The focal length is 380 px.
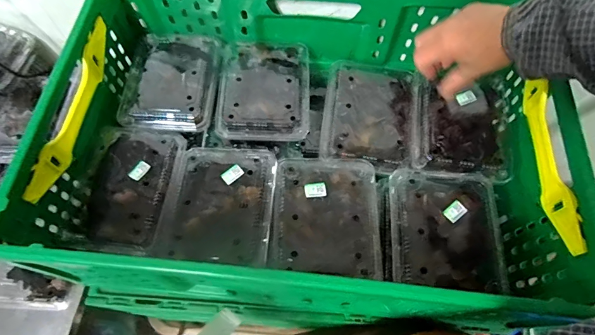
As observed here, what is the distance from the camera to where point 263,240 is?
0.456m

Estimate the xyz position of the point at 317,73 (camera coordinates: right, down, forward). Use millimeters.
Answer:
(33, -160, 640)

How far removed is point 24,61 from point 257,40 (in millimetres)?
429

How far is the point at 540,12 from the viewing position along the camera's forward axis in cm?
36.7

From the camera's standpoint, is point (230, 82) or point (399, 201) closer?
point (399, 201)

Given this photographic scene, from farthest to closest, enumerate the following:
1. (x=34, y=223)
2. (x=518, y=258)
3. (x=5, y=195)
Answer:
(x=518, y=258) > (x=34, y=223) > (x=5, y=195)

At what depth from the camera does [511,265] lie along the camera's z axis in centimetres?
51.6

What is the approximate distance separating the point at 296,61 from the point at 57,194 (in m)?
0.391

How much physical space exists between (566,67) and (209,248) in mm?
430

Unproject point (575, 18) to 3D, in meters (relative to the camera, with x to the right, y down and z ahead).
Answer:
(0.261, -0.140, 0.359)

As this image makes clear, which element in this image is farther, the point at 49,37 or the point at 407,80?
the point at 49,37

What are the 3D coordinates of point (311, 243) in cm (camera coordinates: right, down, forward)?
(1.7, 9.3, 45.9)

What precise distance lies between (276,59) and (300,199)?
0.814 ft

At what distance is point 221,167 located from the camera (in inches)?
20.05

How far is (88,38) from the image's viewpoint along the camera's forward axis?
489mm

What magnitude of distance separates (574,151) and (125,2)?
613 mm

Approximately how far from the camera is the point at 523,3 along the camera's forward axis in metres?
0.401

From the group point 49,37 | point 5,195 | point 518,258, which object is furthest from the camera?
point 49,37

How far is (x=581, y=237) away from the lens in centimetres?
38.8

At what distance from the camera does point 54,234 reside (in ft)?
1.518

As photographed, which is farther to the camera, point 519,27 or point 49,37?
point 49,37

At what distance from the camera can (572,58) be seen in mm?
375

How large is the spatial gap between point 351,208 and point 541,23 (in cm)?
28.6
